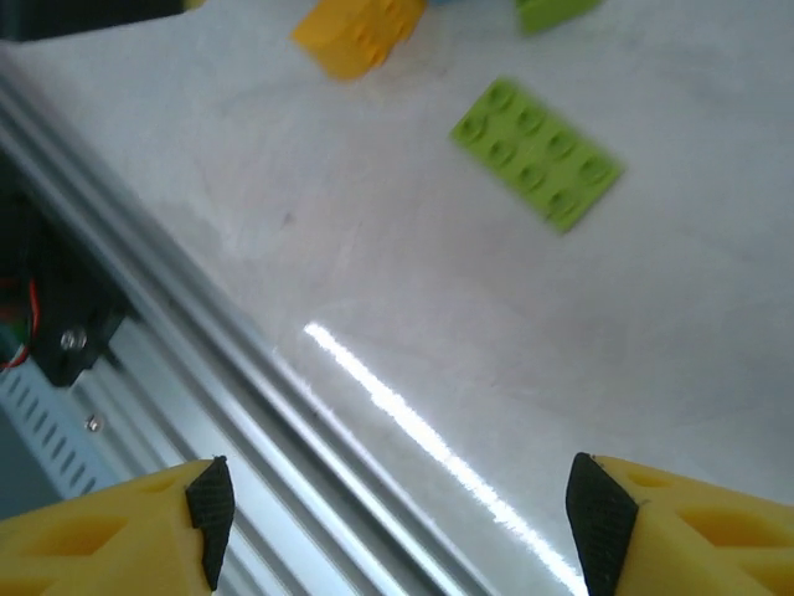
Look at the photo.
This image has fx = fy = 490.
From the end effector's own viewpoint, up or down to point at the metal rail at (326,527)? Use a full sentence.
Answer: For the jaws to point directly at the metal rail at (326,527), the camera frame direction is down.
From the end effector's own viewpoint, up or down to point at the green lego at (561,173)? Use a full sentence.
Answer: For the jaws to point directly at the green lego at (561,173), the camera frame direction is up.
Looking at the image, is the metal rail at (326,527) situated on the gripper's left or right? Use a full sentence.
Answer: The side of the gripper that the metal rail at (326,527) is on is the left.
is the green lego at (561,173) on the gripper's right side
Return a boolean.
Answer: True
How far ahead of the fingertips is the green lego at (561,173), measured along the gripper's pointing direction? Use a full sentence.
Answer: The approach depth from the fingertips to the green lego at (561,173) is about 12 cm.
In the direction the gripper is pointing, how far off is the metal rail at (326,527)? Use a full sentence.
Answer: Ignoring sideways offset, the metal rail at (326,527) is ahead of the fingertips along the tool axis by 9 cm.
